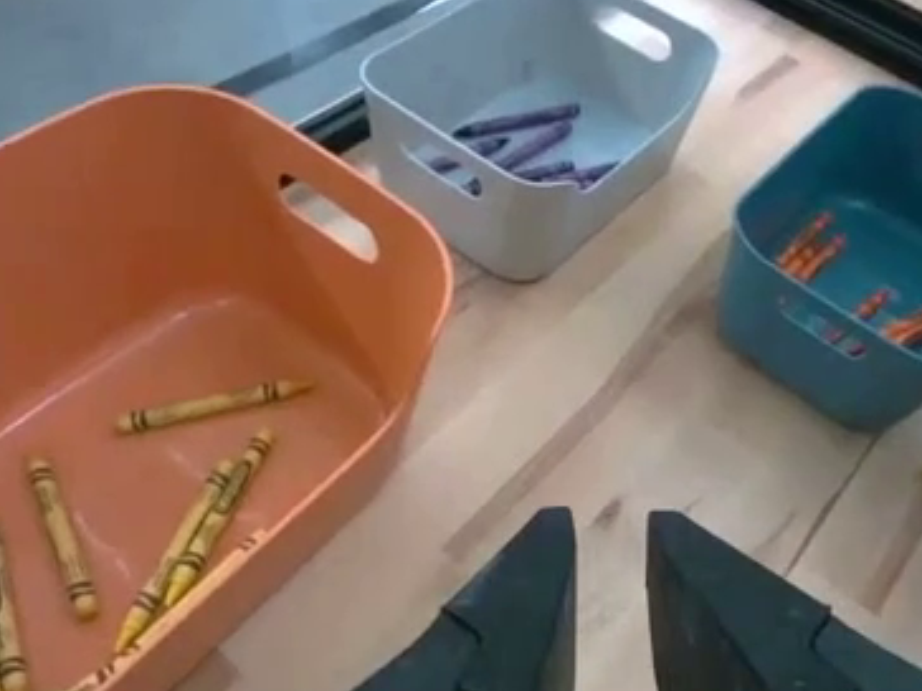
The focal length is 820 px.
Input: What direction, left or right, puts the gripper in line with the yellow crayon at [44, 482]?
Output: Left.
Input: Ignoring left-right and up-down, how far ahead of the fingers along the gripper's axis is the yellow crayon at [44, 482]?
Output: 9.0 inches.
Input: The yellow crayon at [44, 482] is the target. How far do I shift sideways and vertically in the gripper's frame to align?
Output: Left 9.1 inches, down 4.0 inches.
